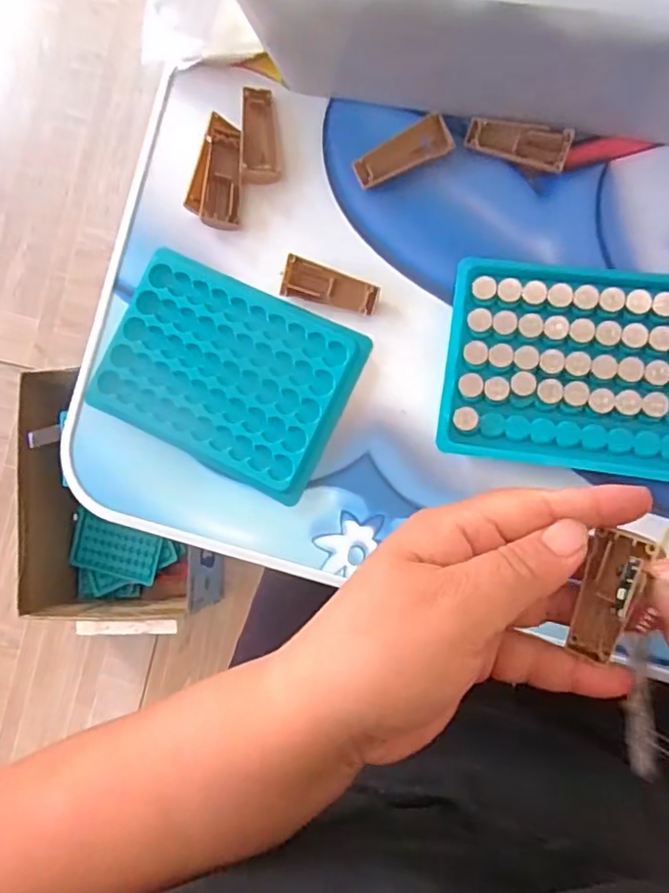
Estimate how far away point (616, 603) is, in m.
0.220
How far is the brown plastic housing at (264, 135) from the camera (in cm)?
32.1
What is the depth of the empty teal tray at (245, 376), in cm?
31.4
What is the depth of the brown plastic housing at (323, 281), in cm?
30.8
